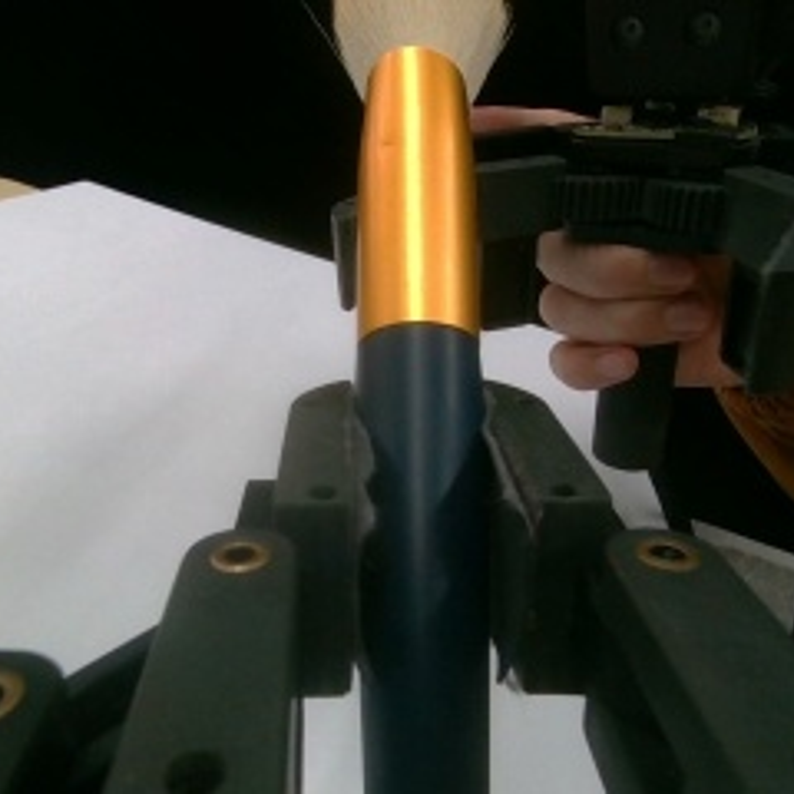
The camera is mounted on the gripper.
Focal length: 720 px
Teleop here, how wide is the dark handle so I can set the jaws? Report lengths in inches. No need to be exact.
Roughly 1 in.
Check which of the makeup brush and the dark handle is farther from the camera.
My answer is the dark handle.
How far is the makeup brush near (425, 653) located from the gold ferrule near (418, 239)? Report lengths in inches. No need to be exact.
Roughly 2 in in a straight line.
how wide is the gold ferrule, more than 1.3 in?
No
